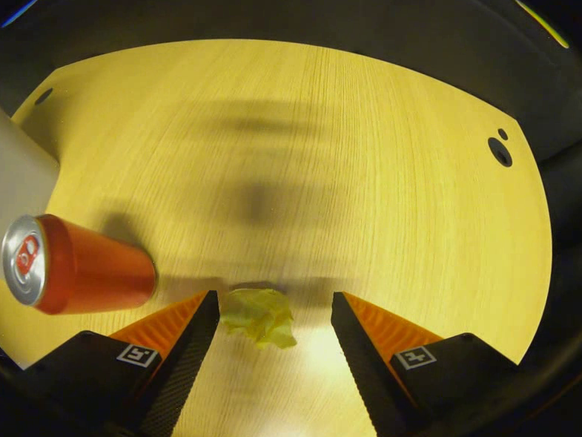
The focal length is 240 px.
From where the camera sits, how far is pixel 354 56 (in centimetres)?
24.5

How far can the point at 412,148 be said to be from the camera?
0.206m

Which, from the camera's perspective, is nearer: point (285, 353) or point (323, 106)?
point (285, 353)

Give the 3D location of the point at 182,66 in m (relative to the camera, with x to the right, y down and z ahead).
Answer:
(-0.133, -0.219, 0.219)

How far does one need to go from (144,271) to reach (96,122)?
21.8 cm

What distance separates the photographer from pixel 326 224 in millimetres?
173

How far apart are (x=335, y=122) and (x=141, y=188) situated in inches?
7.31

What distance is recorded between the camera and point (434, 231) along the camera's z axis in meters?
0.183

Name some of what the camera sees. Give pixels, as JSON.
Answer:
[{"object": "paper", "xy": [259, 316]}, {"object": "can", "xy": [75, 264]}]

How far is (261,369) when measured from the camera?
141mm

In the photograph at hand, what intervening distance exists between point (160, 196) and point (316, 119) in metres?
0.158

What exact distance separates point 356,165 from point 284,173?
0.063 m

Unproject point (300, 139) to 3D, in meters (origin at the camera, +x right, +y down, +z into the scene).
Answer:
(0.009, -0.076, 0.192)

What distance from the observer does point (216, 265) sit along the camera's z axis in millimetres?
159

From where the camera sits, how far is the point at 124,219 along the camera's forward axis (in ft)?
0.532

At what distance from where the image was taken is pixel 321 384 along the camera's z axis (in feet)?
0.460

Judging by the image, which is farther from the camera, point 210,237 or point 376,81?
point 376,81

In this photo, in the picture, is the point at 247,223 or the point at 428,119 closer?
the point at 247,223
